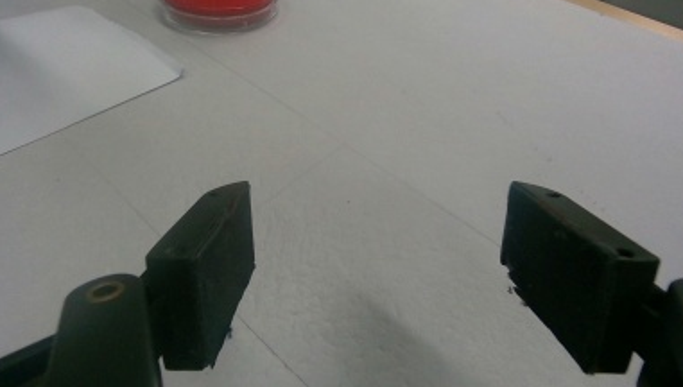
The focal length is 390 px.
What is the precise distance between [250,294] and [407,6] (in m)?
0.261

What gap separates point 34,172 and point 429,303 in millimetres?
168

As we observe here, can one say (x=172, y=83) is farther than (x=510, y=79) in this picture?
No

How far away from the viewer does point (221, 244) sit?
0.246ft

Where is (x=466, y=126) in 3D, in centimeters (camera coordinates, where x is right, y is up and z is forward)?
(6.9, 3.7, 21.1)

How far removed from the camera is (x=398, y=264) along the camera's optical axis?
151 millimetres

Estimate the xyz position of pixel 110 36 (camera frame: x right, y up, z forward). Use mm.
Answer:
(-139, 95, 232)

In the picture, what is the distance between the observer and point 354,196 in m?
0.171

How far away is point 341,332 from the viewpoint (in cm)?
13.1

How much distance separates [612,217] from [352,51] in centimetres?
17.3

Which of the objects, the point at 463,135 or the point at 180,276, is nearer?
the point at 180,276

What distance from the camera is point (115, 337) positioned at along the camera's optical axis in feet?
0.175

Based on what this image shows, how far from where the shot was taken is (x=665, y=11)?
134.1 cm

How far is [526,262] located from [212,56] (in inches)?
8.33

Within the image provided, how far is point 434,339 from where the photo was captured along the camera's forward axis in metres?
0.132

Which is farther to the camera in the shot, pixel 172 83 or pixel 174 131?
pixel 172 83

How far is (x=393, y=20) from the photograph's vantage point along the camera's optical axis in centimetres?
28.5

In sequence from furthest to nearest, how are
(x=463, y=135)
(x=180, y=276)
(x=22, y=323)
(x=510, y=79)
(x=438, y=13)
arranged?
(x=438, y=13) > (x=510, y=79) > (x=463, y=135) > (x=22, y=323) > (x=180, y=276)

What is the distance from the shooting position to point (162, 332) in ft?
0.215

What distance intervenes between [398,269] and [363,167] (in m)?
0.055

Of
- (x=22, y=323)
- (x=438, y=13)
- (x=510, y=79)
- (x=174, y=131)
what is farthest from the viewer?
(x=438, y=13)

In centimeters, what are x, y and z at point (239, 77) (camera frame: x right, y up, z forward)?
(-5.8, 6.6, 22.0)

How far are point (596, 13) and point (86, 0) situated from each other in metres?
0.399
